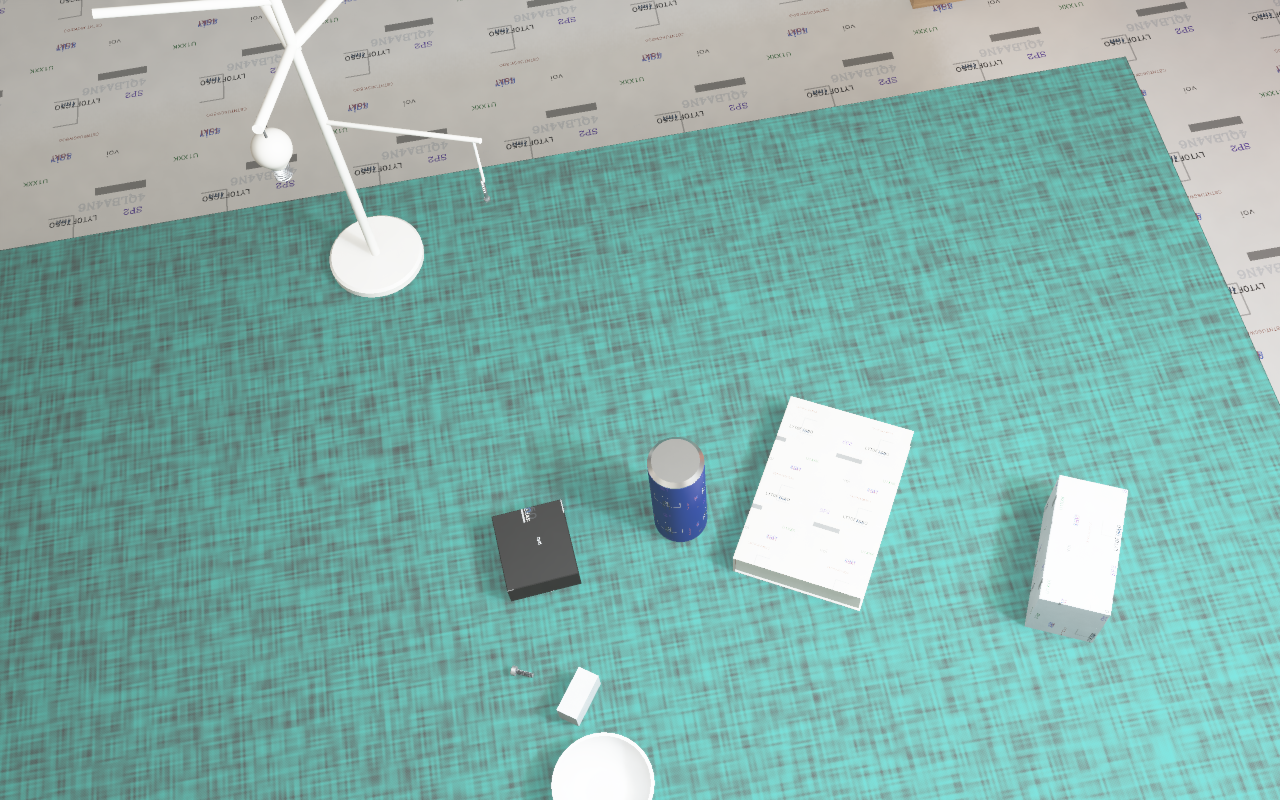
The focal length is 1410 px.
> How far does the block at (578, 696) lie from the point of view of this shot?
about 1.3 meters
> How far does the spot at (758, 544) lie from the point of view of this shot?
about 1.4 meters
> distance camera the can at (678, 488)
about 1.3 meters
> Is the distance from the camera to the spot at (877, 404) smaller than the distance from the camera to the bulb at (273, 152)? Answer yes or no.
no
> closer to camera: the spot at (1132, 150) or the box at (536, 550)?
the box at (536, 550)
> Depth reading at the spot at (699, 309)?
about 1.5 meters
> How much distance separates the camera from the spot at (1103, 566)?
about 1.3 meters
> Is distance camera to the spot at (805, 477) smaller than 3 meters? Answer yes or no.
yes
